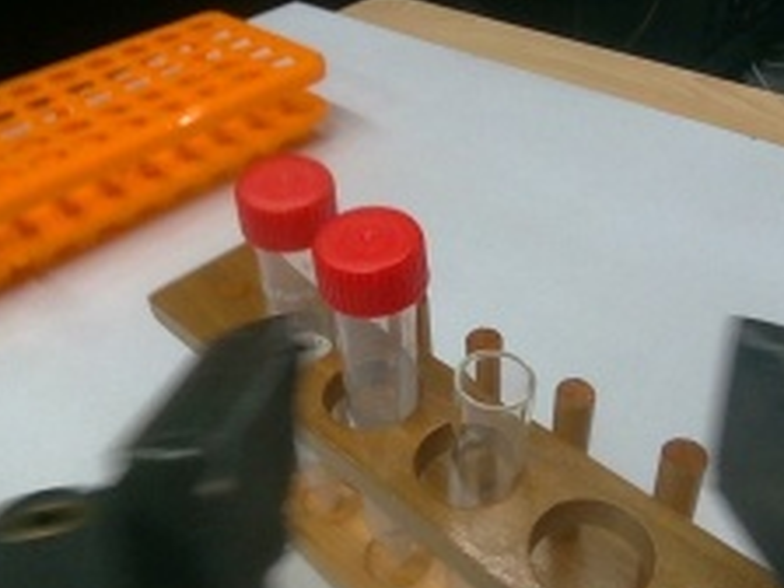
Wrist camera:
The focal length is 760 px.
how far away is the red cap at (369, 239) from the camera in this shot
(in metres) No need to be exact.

Approx. 0.14 m

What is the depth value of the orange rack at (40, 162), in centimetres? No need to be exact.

Approx. 36 cm

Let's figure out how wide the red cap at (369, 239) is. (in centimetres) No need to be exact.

Approx. 2 cm

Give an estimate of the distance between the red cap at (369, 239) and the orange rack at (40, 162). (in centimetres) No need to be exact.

Approx. 29 cm

